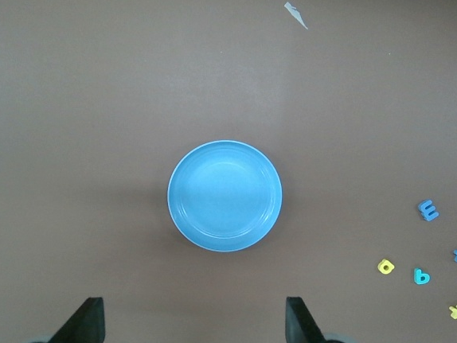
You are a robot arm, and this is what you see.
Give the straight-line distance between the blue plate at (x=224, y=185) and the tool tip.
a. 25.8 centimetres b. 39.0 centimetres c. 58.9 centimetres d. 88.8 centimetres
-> b
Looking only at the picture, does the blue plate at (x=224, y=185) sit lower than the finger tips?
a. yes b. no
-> b
